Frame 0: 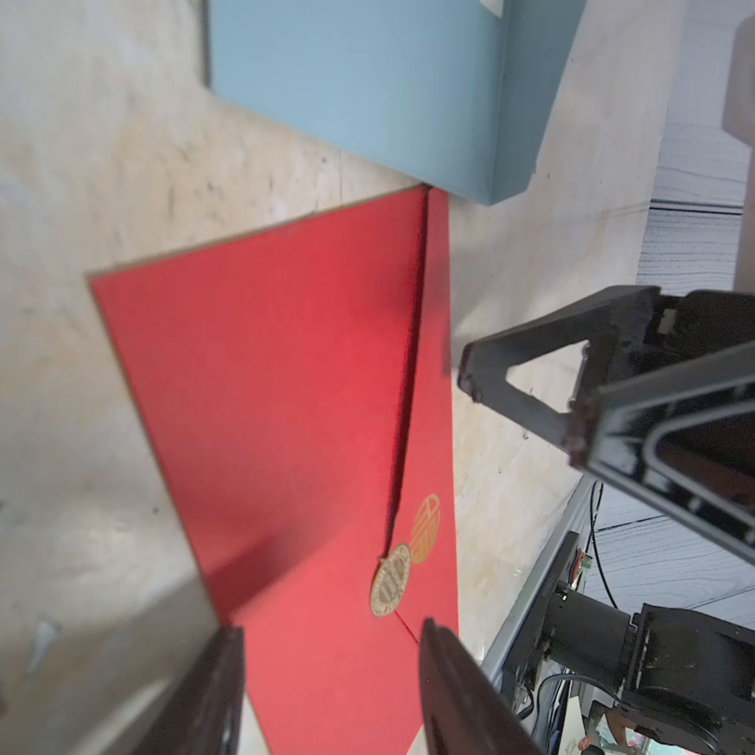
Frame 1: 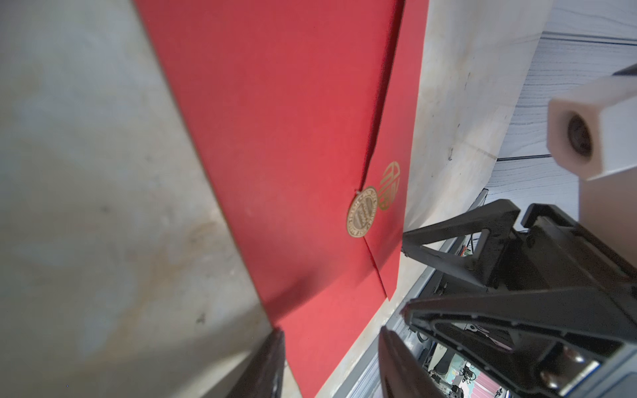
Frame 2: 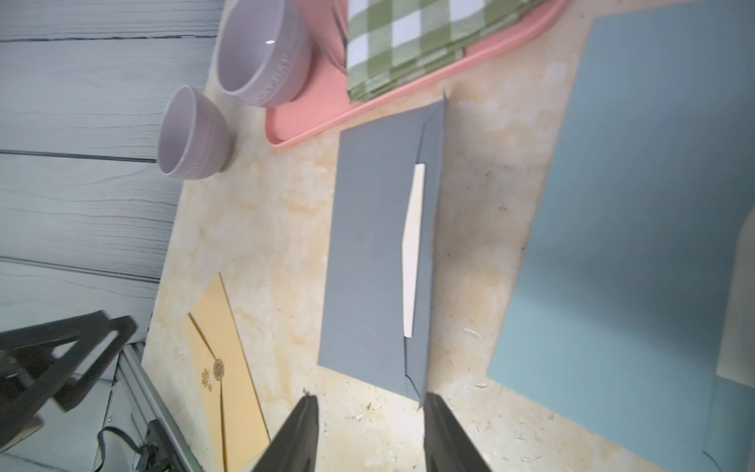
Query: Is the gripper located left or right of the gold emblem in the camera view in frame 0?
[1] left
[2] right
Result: 1
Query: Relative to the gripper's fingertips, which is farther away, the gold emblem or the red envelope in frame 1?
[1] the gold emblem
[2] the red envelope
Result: 2
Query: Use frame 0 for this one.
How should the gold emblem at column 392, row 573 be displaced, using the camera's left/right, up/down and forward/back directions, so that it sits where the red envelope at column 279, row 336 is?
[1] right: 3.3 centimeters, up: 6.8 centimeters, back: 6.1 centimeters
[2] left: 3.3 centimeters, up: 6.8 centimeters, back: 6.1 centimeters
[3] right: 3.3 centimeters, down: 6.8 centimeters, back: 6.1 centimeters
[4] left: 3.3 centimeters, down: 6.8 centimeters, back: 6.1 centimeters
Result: 2
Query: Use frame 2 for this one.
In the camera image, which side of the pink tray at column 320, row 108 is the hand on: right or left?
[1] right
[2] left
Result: 1
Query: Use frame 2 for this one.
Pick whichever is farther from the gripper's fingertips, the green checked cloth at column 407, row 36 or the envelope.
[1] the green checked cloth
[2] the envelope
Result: 1
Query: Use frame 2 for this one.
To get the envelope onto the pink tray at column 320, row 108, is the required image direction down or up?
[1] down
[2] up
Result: 2
